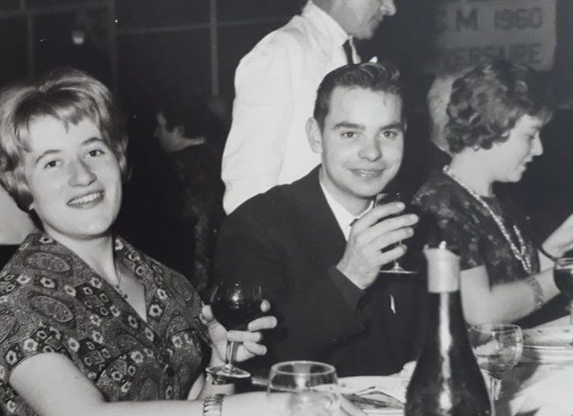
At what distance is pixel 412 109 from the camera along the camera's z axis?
186cm

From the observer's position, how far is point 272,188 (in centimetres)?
185

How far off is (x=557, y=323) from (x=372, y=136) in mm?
585

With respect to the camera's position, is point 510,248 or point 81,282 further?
point 510,248

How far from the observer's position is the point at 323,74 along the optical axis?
5.93 feet

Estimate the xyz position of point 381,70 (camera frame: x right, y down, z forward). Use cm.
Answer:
(21, -31, 180)

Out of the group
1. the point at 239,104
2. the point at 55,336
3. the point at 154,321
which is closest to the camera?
the point at 55,336

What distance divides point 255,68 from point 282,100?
118mm

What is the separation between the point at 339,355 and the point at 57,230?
0.65 meters

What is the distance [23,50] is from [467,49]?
3.34ft

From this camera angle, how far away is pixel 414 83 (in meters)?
1.84

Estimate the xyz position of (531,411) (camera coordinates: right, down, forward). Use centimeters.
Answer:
(37, 31, 123)

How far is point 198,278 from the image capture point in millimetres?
1979

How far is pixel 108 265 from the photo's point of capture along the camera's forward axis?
5.20 feet

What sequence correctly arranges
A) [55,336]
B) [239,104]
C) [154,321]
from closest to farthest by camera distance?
[55,336] < [154,321] < [239,104]

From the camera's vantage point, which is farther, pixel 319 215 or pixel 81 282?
pixel 319 215

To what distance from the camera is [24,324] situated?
1297 millimetres

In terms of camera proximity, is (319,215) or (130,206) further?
(130,206)

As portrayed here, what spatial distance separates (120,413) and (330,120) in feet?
2.74

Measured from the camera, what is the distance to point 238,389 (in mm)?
1679

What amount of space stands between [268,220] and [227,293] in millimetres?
410

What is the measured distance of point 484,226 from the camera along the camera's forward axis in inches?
76.7

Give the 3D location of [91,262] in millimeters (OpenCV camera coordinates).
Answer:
(-377, 106, 1552)
